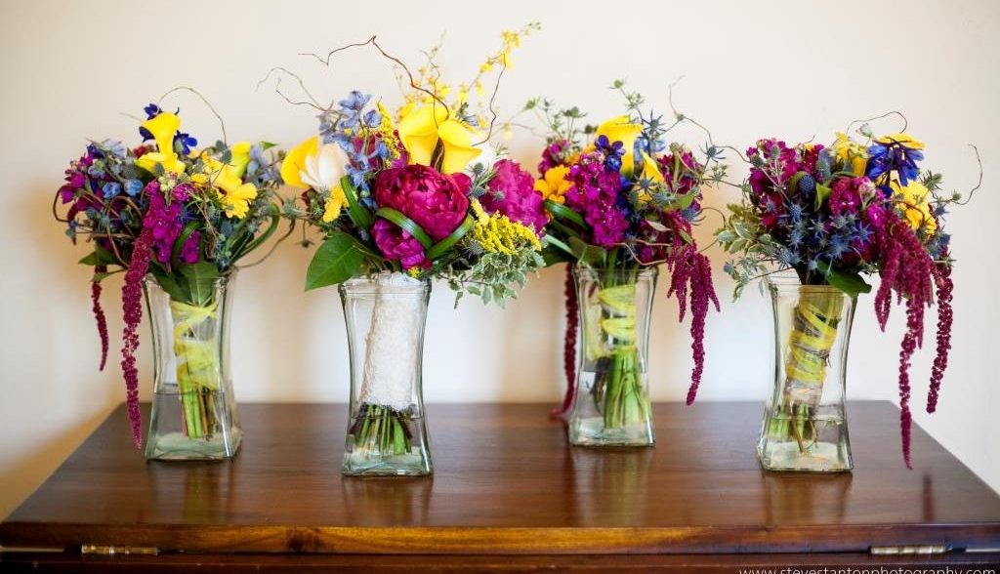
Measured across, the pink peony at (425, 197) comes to 0.1 metres.
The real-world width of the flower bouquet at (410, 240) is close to 0.3 metres.
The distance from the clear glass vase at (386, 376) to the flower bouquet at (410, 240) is 0.2 metres.
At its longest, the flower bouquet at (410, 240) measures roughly 0.5 metres.
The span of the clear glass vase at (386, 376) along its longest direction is 0.2 metres.
